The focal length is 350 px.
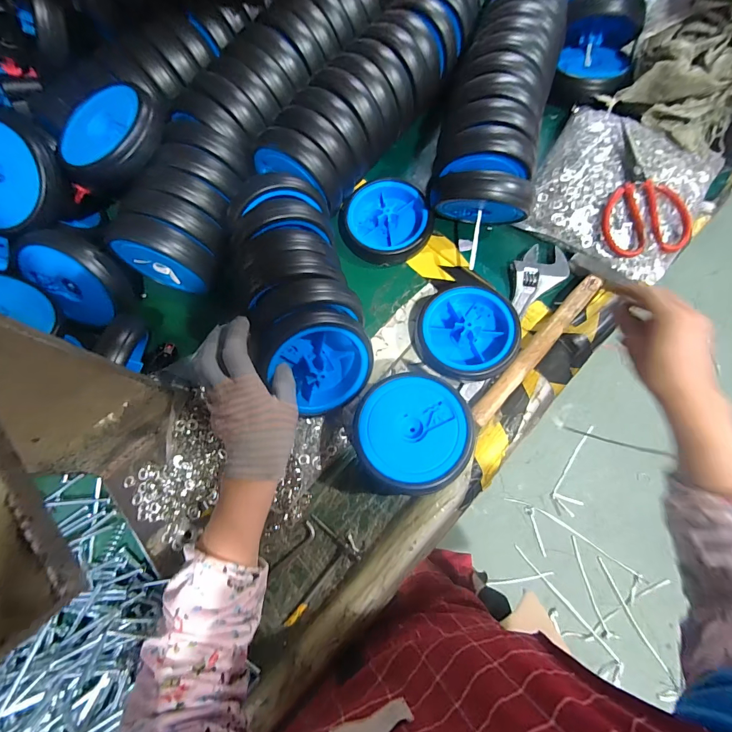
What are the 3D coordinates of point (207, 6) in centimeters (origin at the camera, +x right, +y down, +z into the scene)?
(-23.0, -52.0, 51.1)

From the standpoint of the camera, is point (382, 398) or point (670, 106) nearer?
point (382, 398)

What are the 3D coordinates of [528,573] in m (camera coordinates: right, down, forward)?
(0.467, 0.597, 1.016)

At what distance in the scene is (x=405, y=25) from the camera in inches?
19.69

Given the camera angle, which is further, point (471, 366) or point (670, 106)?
point (670, 106)

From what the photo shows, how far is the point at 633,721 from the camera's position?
0.203m

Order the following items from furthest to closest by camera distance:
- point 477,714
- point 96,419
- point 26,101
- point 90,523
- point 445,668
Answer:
point 26,101 > point 90,523 > point 96,419 > point 445,668 > point 477,714

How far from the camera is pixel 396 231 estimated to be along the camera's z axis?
0.534 m

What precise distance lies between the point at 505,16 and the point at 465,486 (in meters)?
0.653

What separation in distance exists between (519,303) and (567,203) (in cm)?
16.1

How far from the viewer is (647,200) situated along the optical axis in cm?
48.7

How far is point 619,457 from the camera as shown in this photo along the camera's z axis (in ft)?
3.443

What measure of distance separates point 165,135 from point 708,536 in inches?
28.34

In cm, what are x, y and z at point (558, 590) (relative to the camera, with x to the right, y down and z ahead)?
(54.4, 63.4, 99.5)

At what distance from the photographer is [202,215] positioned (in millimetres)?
445

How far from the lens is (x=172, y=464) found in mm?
437

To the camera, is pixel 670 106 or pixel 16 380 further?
pixel 670 106

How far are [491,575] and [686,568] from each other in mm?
810

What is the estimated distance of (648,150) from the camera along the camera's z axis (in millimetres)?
500

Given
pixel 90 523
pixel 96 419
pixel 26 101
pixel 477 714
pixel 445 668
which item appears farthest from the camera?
pixel 26 101

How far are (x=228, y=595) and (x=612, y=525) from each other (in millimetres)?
1133

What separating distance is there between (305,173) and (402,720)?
22.08 inches

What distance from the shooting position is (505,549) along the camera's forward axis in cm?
104.3
